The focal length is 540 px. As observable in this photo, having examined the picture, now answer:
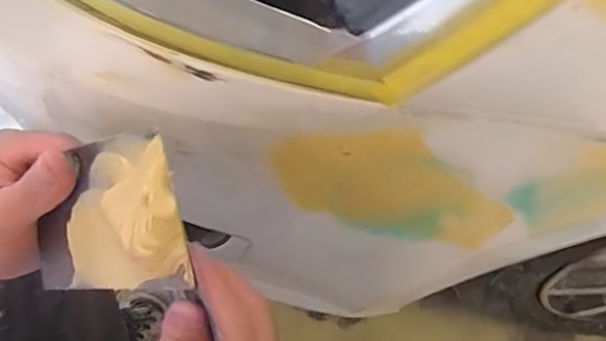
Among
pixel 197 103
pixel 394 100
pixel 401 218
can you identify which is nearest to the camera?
pixel 394 100

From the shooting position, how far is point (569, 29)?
0.232 m

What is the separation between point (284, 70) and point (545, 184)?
0.534ft

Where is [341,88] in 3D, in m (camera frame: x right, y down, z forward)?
(0.020, -0.043, 0.280)

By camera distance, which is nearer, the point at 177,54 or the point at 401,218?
the point at 177,54

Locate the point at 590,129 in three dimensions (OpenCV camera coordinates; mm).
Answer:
(144, -21, 271)

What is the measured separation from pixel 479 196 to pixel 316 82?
12.6 cm

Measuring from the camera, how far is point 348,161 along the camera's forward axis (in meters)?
0.323

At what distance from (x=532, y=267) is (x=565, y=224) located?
235mm

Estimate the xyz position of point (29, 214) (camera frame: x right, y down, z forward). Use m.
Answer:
(-0.136, 0.022, 0.268)

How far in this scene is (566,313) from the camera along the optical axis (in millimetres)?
724

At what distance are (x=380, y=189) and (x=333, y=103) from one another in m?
0.080

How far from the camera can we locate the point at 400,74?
264mm

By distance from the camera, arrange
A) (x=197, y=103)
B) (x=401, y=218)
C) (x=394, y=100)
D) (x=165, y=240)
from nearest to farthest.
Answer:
1. (x=165, y=240)
2. (x=394, y=100)
3. (x=197, y=103)
4. (x=401, y=218)

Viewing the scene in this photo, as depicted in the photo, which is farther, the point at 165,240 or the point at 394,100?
the point at 394,100

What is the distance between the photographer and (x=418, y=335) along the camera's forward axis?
0.818 metres

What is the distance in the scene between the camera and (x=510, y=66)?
25.1 centimetres

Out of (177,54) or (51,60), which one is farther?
(51,60)

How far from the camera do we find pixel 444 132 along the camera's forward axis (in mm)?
290

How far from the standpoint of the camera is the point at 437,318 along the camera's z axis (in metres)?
0.828

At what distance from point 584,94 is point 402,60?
0.088m

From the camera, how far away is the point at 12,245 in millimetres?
285

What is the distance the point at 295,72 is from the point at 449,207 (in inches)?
5.33
